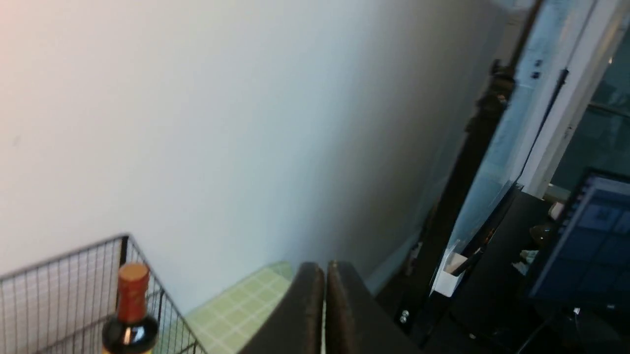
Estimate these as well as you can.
Say the depth of the reddish-brown bottle cap at column 133, row 282.

around 48.1 centimeters

How long is the reddish-brown bottle cap at column 133, row 282 please?

around 6.6 centimeters

